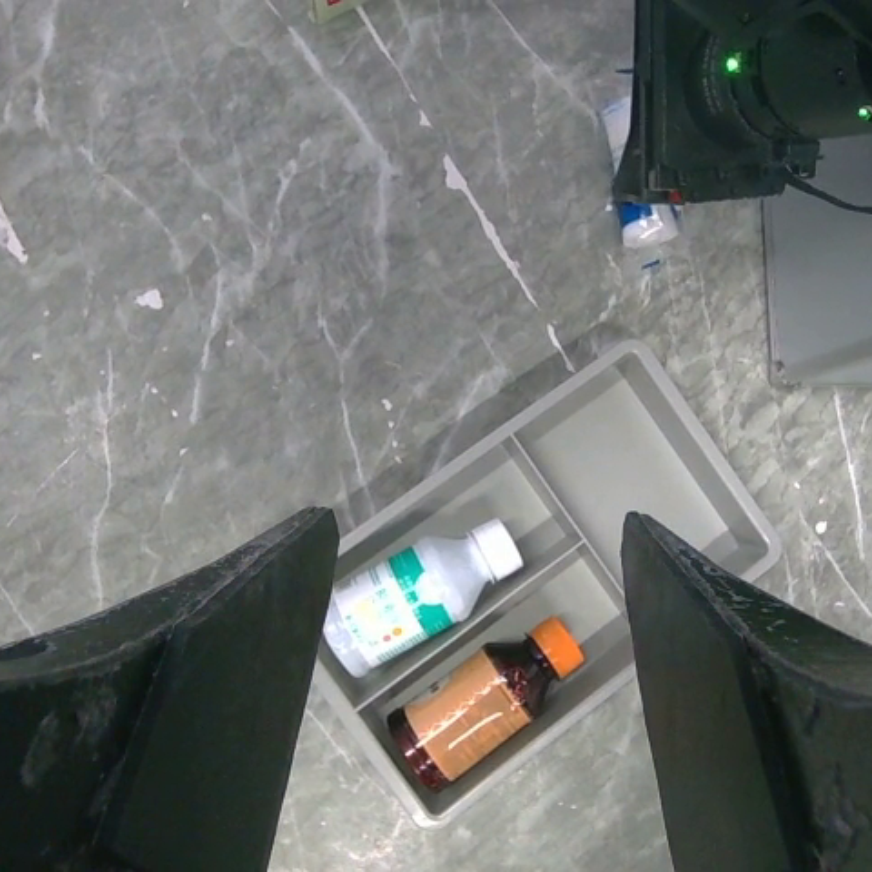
The white bottle seen at (420, 591) and the orange cap seen at (556, 644): distance (millimetres)? Number only.
75
How wide is the orange-capped bottle seen at (496, 691), so I know how far to open the claw (millimetres)? Number only.
41
Sanity check: how long is the orange-capped bottle seen at (496, 691) really (millimetres)? Number only.
99
i need the depth for the orange cap seen at (556, 644)
Use millimetres. Number only.
356
